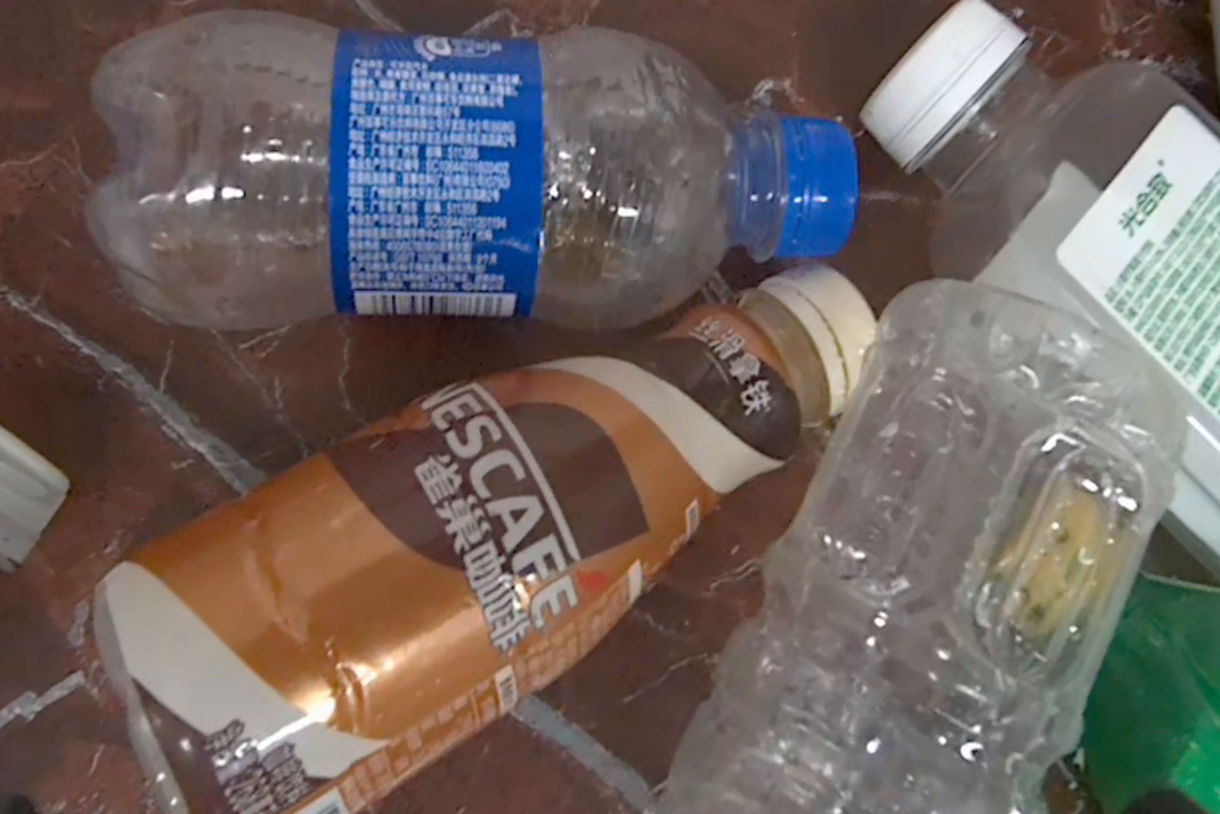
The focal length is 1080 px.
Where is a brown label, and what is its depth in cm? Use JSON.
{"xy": [445, 556], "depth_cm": 18.7}
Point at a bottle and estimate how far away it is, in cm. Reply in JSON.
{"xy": [350, 169], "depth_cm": 20.8}
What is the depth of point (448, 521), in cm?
19.0
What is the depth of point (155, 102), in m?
0.205
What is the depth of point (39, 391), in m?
0.245
